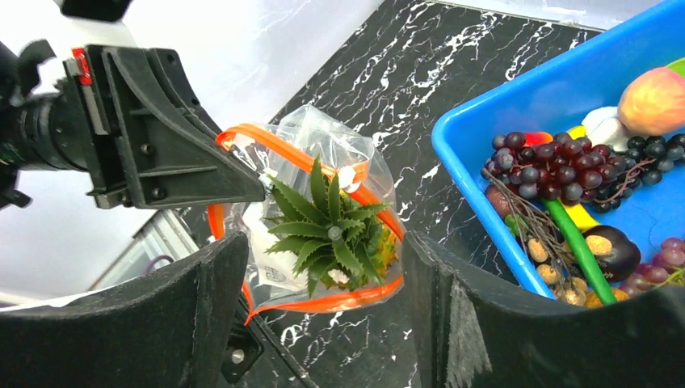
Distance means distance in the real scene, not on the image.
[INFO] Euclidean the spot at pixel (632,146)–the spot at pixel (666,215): 9.0 centimeters
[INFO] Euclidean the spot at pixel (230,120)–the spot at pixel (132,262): 35.7 centimeters
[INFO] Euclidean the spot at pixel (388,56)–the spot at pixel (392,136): 21.0 centimeters
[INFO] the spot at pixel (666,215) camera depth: 40.4 centimeters
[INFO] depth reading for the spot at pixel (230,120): 75.0 centimeters
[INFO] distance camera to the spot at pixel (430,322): 8.3 centimeters
